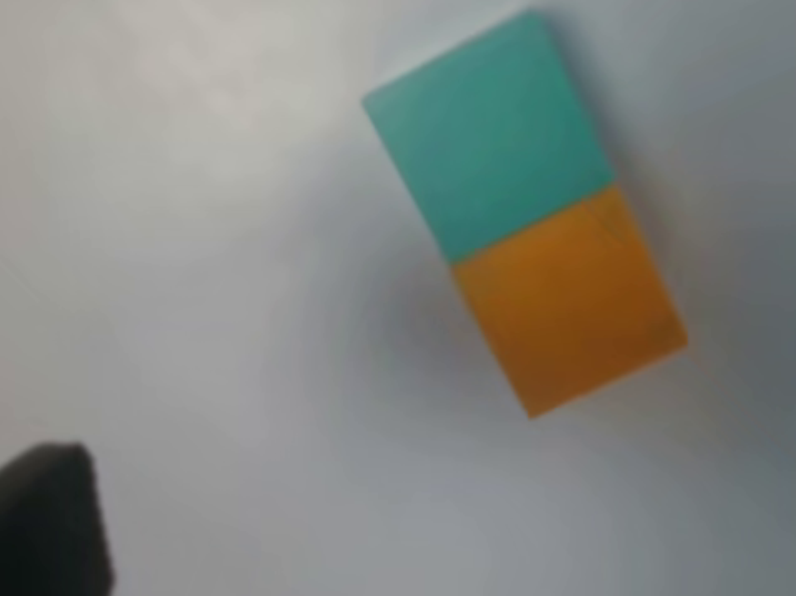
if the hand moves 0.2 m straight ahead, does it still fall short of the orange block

Nope.

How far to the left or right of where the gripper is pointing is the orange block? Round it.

Right 0.02 m.

